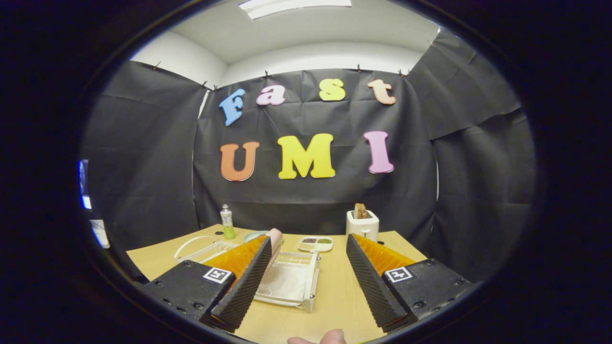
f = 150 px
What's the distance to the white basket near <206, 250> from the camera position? Relative to the camera, the white basket near <206, 250> sits at a depth of 401mm.
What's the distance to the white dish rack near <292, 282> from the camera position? Relative to the camera, the white dish rack near <292, 282> sits at a depth of 342mm.
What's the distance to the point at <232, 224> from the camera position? Relative to the camera, the point at <232, 224> sits at a depth of 716mm.
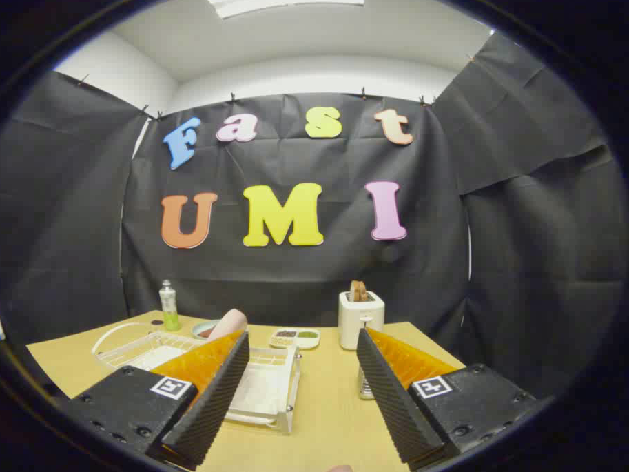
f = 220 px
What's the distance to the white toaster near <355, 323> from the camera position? Relative to the camera, the white toaster near <355, 323> sits at a depth of 577mm.
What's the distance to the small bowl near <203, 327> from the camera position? Relative to the camera, the small bowl near <203, 327> sits at a depth of 685mm.
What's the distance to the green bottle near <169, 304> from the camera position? Relative to the camera, the green bottle near <169, 304> sits at a depth of 640mm.
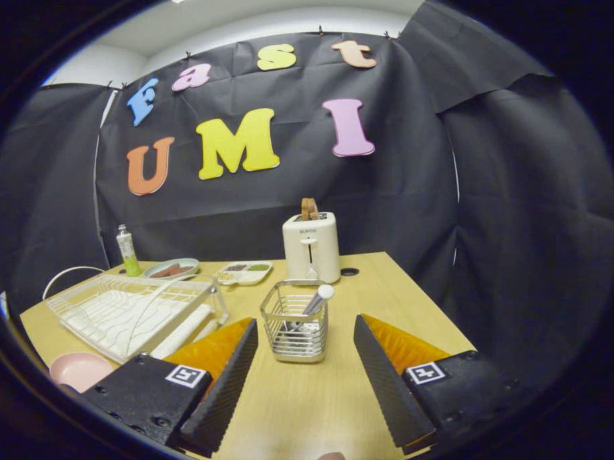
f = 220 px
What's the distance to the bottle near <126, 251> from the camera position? Relative to the camera, the bottle near <126, 251> sits at a depth of 572mm.
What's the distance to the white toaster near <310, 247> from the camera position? Relative to the camera, the white toaster near <310, 247> sits at a depth of 466mm.
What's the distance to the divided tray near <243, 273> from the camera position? Relative to the camera, the divided tray near <243, 273> sits at a depth of 585mm.
